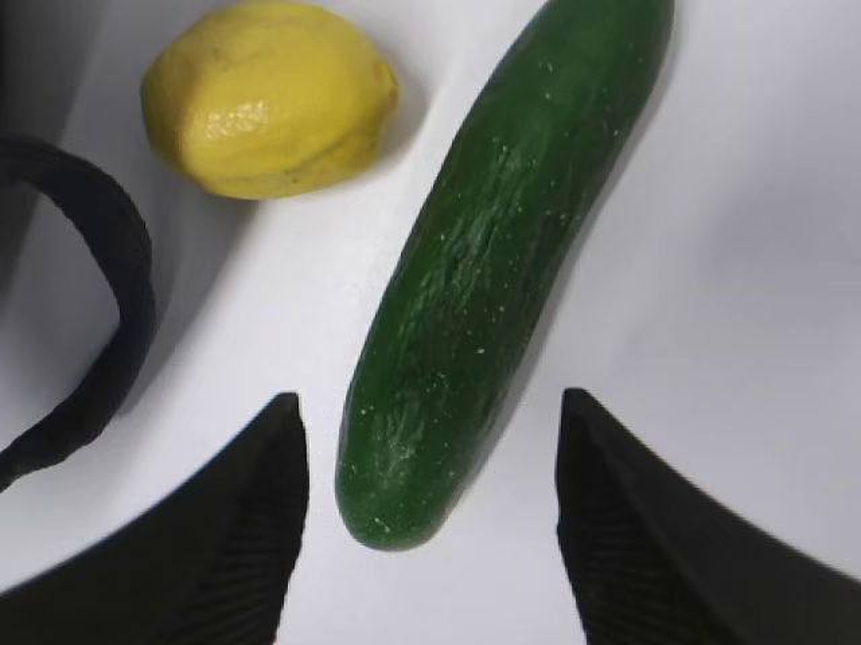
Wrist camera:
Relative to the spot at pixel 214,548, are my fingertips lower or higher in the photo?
Higher.
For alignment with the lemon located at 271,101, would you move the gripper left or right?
Left.
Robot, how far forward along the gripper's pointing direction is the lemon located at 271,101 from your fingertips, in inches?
Roughly 3.2 inches.
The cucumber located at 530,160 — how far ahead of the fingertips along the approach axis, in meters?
Roughly 0.064 meters.
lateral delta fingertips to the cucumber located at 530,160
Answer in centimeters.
Right: 2.7 centimeters.
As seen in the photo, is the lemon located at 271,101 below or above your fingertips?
Above.
